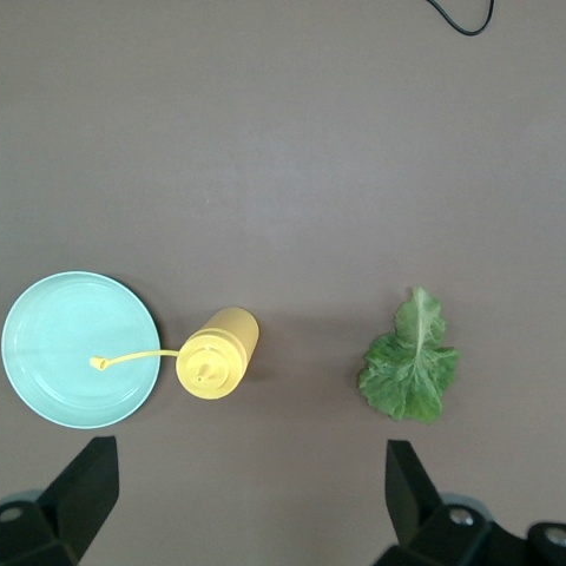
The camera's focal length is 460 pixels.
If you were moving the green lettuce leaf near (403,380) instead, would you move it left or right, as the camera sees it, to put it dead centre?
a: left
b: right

a

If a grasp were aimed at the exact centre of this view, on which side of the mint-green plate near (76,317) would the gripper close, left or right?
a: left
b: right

b

